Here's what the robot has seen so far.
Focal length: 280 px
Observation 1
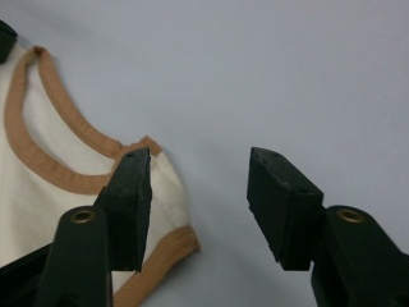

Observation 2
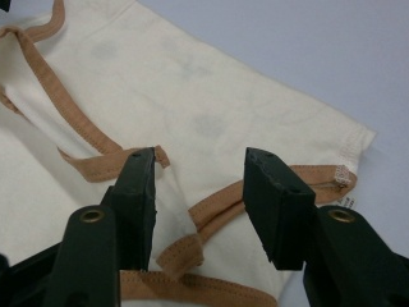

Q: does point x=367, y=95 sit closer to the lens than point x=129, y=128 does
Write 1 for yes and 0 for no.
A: 0
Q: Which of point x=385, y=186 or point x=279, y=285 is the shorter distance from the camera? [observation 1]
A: point x=279, y=285
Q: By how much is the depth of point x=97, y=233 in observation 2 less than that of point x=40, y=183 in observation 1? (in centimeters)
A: 9.1 cm
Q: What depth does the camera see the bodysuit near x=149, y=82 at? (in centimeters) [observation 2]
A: 20.8 cm
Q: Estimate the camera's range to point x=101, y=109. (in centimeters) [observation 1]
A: 17.7 cm
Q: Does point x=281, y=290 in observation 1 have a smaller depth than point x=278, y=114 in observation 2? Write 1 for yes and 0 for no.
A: 1
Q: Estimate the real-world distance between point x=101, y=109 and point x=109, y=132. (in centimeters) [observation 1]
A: 1.9 cm
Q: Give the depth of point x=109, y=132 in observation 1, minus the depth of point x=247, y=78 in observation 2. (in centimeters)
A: -5.1 cm
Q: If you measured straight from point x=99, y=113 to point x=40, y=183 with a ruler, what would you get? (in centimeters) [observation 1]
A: 5.6 cm
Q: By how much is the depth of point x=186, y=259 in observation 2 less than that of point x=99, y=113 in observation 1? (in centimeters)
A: 6.0 cm
